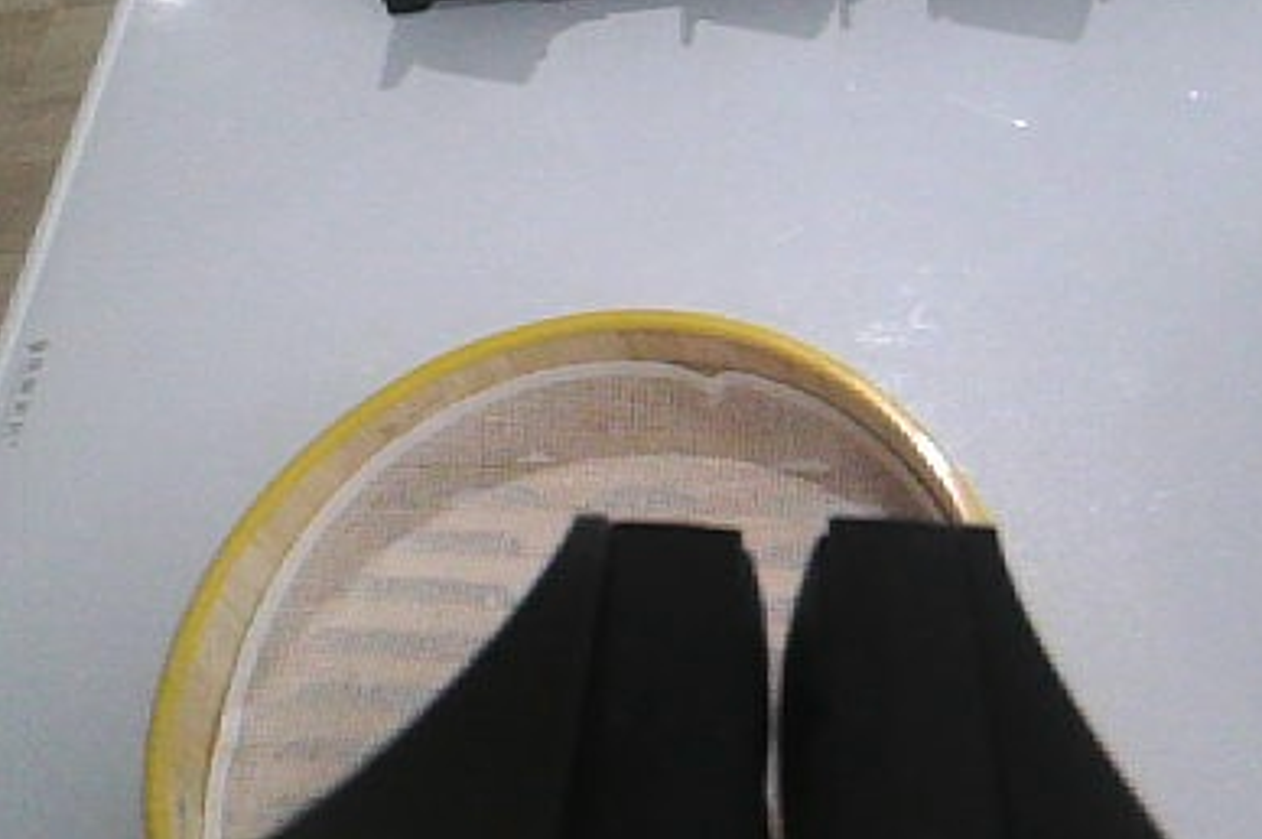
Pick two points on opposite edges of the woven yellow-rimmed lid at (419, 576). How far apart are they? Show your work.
Physical size ≈ 19.8 cm
Edges: (164, 682), (874, 389)
Size in pixels = √((874 - 164)² + (682 - 389)²) = 768 px
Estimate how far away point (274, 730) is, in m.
0.44
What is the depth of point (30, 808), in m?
0.46
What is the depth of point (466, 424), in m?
0.47
